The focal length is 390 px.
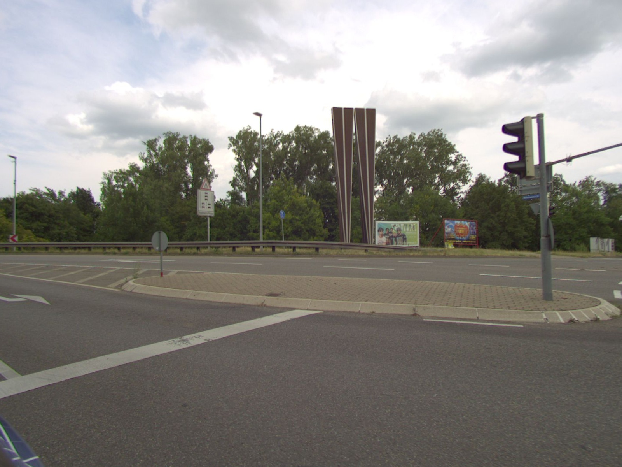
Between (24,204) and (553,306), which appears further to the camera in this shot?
(24,204)

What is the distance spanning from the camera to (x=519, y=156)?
7.60 metres

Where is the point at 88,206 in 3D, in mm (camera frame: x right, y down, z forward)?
(-42928, -5046, 74473)

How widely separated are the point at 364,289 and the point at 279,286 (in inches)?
79.3

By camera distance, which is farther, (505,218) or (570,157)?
(505,218)

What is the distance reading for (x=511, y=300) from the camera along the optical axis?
23.8 ft

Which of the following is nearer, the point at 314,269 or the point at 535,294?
the point at 535,294

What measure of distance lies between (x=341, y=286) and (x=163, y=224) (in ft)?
213

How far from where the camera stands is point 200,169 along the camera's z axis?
7504 cm

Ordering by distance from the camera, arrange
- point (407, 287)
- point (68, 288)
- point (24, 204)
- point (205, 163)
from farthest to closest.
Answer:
point (205, 163), point (24, 204), point (68, 288), point (407, 287)

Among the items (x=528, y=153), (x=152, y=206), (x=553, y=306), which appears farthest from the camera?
(x=152, y=206)

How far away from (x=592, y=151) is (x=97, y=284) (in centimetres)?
2331

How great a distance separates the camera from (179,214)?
234 feet

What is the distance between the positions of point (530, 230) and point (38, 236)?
77417mm

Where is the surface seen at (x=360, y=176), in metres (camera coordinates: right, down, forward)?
(4.23, -4.74, 33.37)

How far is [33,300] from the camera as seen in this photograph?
8623 mm

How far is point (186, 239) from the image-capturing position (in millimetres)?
66053

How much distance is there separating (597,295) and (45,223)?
6307 cm

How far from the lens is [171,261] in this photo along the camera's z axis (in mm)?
19766

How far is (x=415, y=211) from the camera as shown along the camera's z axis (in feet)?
221

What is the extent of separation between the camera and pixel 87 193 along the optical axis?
247 feet

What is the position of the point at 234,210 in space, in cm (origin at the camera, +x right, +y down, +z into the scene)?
(-1438, -421, 7260)

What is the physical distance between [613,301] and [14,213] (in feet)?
207
